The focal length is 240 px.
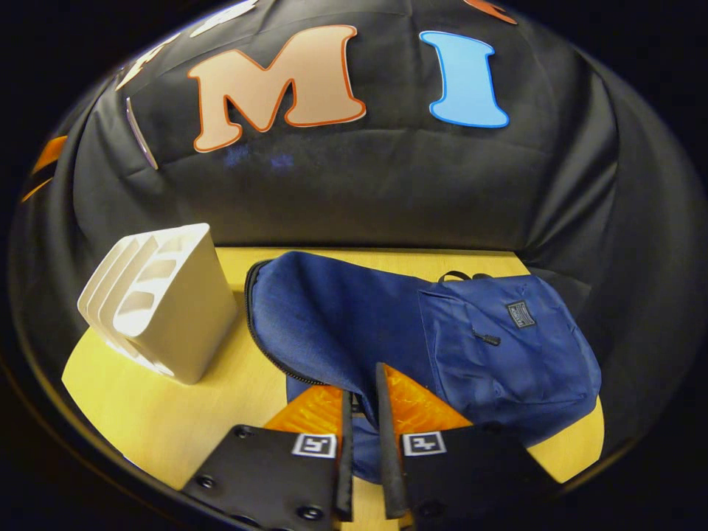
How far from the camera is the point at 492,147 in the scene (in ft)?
1.061

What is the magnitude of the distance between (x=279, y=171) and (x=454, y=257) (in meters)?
0.423

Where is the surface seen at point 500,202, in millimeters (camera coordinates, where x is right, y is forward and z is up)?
(294, 396, 149)

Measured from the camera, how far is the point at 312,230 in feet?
1.694

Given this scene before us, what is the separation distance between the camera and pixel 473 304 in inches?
11.07

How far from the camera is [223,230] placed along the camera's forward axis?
1.778 feet

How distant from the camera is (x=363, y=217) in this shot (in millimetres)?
476

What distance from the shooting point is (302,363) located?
0.116 m

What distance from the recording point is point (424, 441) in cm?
5.7

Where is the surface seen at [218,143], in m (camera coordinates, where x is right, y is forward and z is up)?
(-0.283, 0.366, 0.287)

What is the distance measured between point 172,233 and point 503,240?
0.678m

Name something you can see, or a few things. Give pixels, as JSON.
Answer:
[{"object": "blue schoolbag", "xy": [453, 339]}, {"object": "white bookshelf", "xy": [158, 310]}, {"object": "yellow table", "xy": [151, 420]}]

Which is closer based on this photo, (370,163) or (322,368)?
(322,368)

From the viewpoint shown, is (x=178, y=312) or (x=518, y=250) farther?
(x=518, y=250)

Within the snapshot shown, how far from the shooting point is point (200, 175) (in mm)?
425

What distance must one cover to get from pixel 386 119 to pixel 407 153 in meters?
0.080

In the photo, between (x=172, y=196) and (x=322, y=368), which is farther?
(x=172, y=196)

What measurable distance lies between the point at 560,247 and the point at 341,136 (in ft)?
1.861
